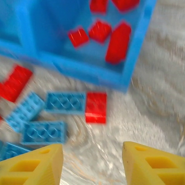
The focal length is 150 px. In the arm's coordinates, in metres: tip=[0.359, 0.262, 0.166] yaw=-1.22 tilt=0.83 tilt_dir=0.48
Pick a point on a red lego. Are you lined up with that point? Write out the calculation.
Red lego: at (96, 107)
Where the gripper would land if it went straight down: (105, 151)
Error right in the image ≈ -0.010 m
Error up in the image ≈ 0.063 m
Image right, in the arm's axes = (cos(yaw), sin(yaw)) = (cos(-1.22), sin(-1.22)) = (0.344, -0.939)
Image up, in the arm's axes = (-sin(yaw), cos(yaw)) = (0.939, 0.344)
Move = error right × image right + error up × image up = -0.010 × (0.344, -0.939) + 0.063 × (0.939, 0.344) = (0.056, 0.031) m
Goal = tip + move = (0.359, 0.262) + (0.056, 0.031) = (0.415, 0.293) m
Distance to move = √(0.056² + 0.031²) = 0.064 m
Lined up (within 0.02 m)? 0.064 ≥ 0.02, so no
